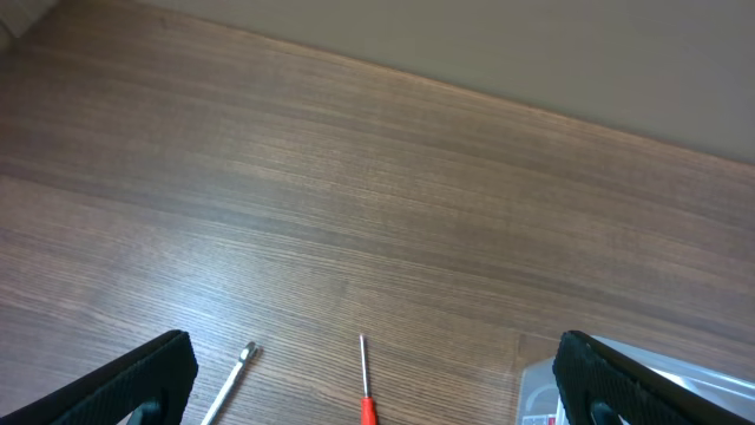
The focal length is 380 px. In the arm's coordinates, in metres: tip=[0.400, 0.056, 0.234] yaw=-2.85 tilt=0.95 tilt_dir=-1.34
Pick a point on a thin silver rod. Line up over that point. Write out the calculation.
Thin silver rod: pixel (362, 344)
Going straight down, the gripper lands at: (353, 395)
Gap right in the picture ≈ 0.006 m
Gap up in the picture ≈ 0.041 m
Picture right, in the arm's axes = (cos(yaw), sin(yaw)) = (cos(-2.85), sin(-2.85)) = (-0.958, -0.287)
Picture up, in the arm's axes = (-sin(yaw), cos(yaw)) = (0.287, -0.958)
Move = gap right * picture right + gap up * picture up = 0.006 * (-0.958, -0.287) + 0.041 * (0.287, -0.958) = (0.006, -0.041) m
Target = tip + move = (0.400, 0.056) + (0.006, -0.041) = (0.406, 0.015) m
Length of the move = sqrt(0.006^2 + (-0.041)^2) = 0.041 m
Lined up already (within 0.02 m)? 0.041 >= 0.02, so no
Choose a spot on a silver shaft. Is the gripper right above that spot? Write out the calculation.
Silver shaft: pixel (250, 350)
Going straight down, the gripper lands at: (353, 395)
Gap right in the picture ≈ -0.088 m
Gap up in the picture ≈ 0.034 m
Picture right, in the arm's axes = (cos(yaw), sin(yaw)) = (cos(-2.85), sin(-2.85)) = (-0.958, -0.287)
Picture up, in the arm's axes = (-sin(yaw), cos(yaw)) = (0.287, -0.958)
Move = gap right * picture right + gap up * picture up = -0.088 * (-0.958, -0.287) + 0.034 * (0.287, -0.958) = (0.094, -0.007) m
Target = tip + move = (0.400, 0.056) + (0.094, -0.007) = (0.494, 0.049) m
Length of the move = sqrt(0.094^2 + (-0.007)^2) = 0.094 m
Lined up (within 0.02 m)? 0.094 >= 0.02, so no
